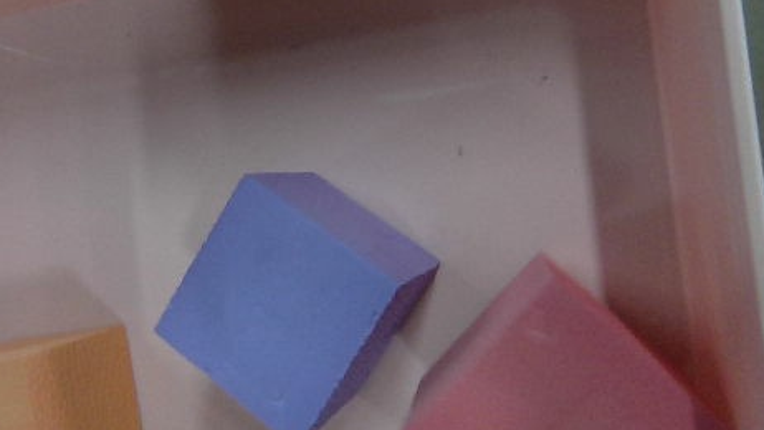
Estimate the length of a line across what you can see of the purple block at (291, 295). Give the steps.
Real size ≈ 7.9 cm
Opposite edges: (227, 389), (356, 203)
Size in pixels = √((356 − 227)² + (389 − 203)²) = 226 px
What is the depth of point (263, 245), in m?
0.239
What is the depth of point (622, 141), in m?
0.263
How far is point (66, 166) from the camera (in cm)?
33.6
